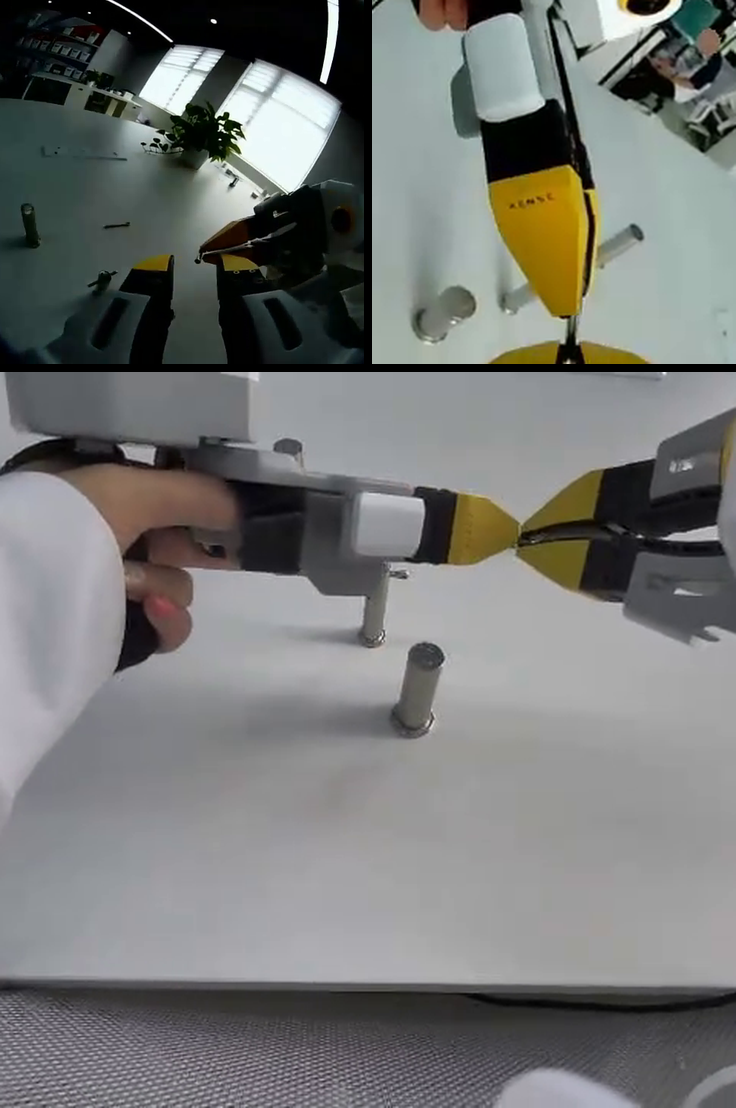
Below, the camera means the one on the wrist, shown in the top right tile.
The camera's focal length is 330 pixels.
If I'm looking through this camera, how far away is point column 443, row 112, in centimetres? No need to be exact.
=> roughly 34 cm
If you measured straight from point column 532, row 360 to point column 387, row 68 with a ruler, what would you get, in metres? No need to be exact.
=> roughly 0.34 m
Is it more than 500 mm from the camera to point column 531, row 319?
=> nope
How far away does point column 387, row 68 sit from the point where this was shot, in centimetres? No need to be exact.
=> roughly 32 cm
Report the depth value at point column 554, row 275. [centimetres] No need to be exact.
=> roughly 11 cm
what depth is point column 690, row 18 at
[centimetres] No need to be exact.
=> roughly 164 cm
